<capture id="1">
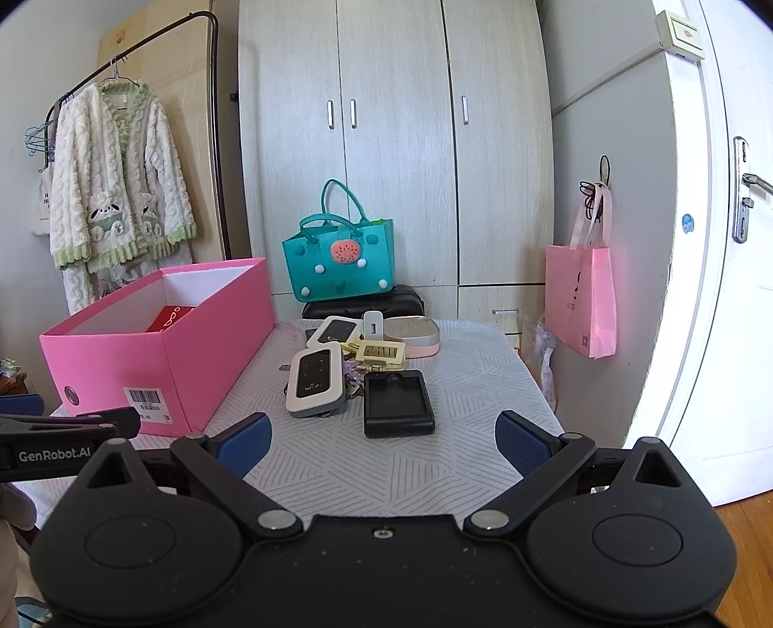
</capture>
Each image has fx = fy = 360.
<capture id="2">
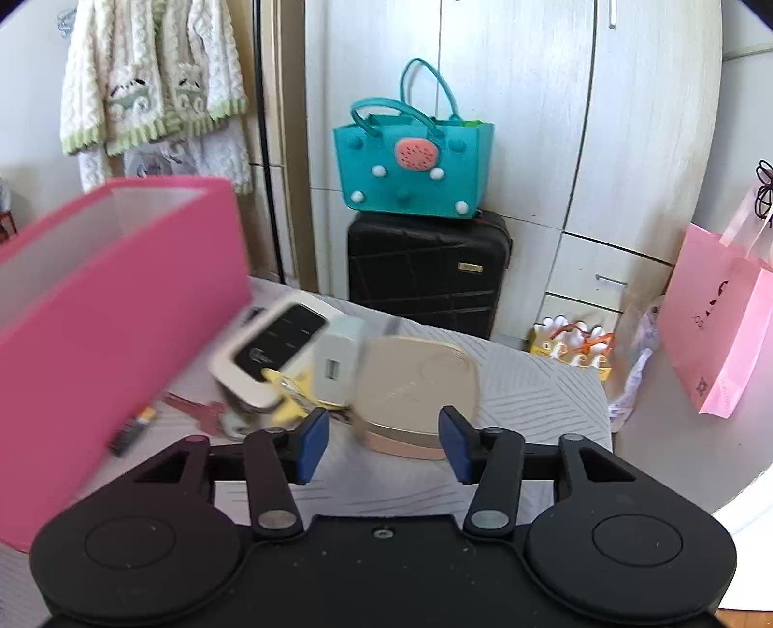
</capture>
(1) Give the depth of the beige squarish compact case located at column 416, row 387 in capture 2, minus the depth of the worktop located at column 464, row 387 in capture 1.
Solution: -0.171 meters.
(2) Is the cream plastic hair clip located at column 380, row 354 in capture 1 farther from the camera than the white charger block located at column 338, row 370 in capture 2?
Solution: Yep.
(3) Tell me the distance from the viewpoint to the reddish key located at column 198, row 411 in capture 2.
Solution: 0.213 meters.
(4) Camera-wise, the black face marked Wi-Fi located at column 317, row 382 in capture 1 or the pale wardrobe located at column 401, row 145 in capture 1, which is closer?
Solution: The black face marked Wi-Fi.
